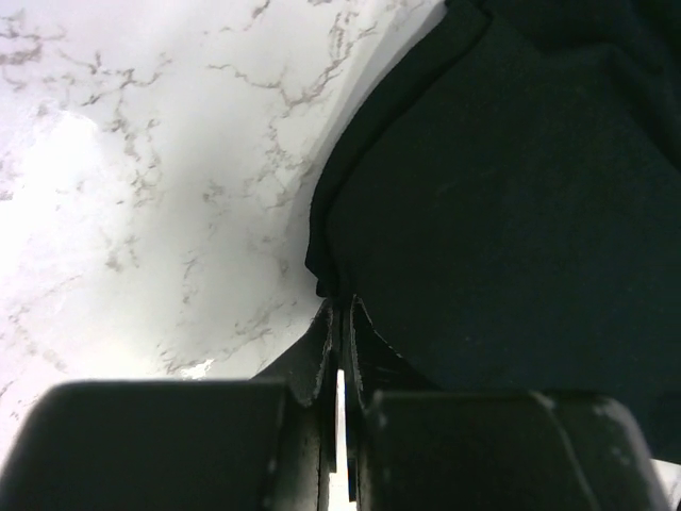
How far does the camera sit from pixel (430, 163)?

Looks like 15.6 cm.

What's the distance from my viewpoint to pixel (232, 319)?

I'd estimate 14.2 cm.

In this picture, how far from the camera is pixel (18, 379)?

I'd estimate 12.0 cm.

